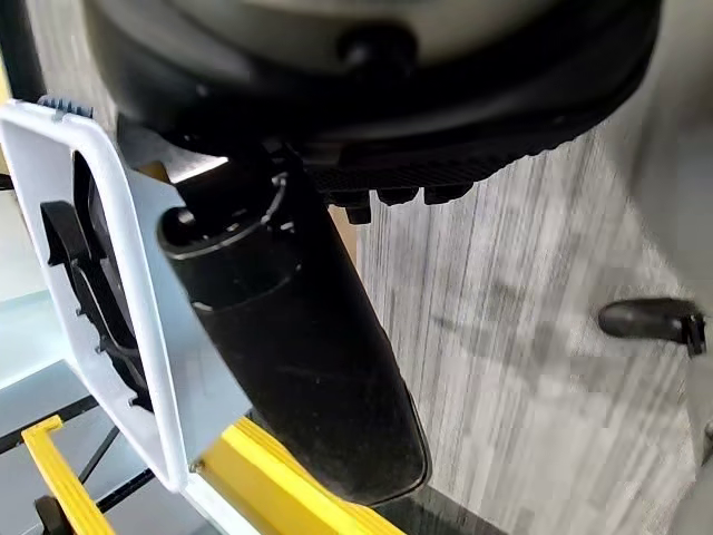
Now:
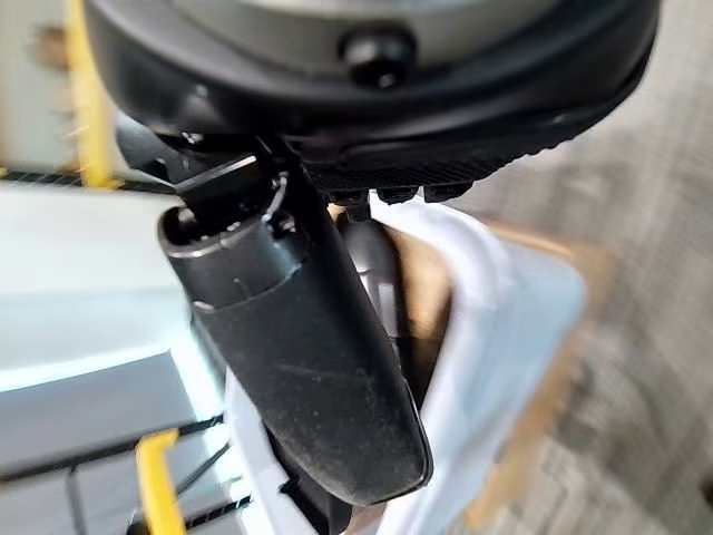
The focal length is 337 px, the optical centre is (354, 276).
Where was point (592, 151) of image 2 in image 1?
hidden
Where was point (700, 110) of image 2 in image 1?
hidden
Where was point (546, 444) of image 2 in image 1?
hidden
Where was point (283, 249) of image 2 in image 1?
moved
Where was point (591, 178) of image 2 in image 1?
hidden
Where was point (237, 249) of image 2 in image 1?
moved
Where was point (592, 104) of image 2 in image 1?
on the gripper
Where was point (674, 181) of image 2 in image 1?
hidden
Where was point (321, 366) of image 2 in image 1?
on the gripper
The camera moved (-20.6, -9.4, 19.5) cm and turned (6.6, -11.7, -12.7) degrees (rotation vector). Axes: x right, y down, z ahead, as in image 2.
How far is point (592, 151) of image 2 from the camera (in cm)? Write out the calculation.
In image 1: hidden, so can't triangulate
Depth by eye ≈ 54.0 cm
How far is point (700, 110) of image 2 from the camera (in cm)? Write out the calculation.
In image 1: hidden, so can't triangulate
Depth by eye ≈ 44.0 cm
